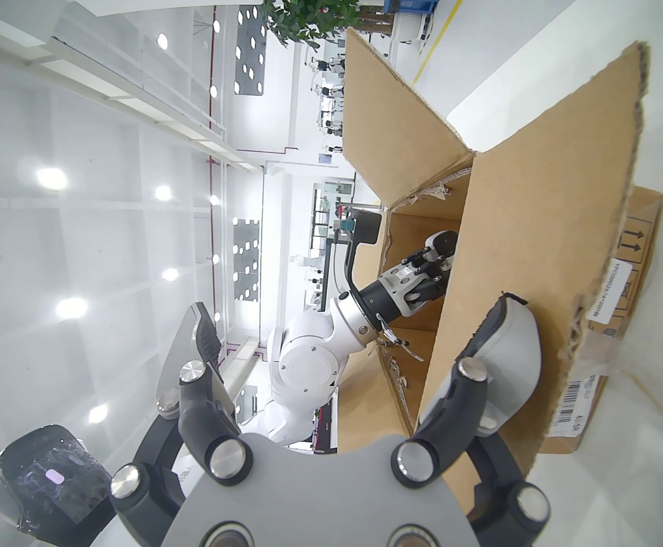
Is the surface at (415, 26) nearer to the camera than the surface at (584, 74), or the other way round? The surface at (584, 74).
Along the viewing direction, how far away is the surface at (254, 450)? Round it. 6 cm.
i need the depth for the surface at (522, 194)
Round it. 12 cm.
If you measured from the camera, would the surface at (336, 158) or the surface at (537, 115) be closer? The surface at (537, 115).
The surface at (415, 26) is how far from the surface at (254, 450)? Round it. 340 cm.
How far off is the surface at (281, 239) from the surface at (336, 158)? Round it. 218 cm.
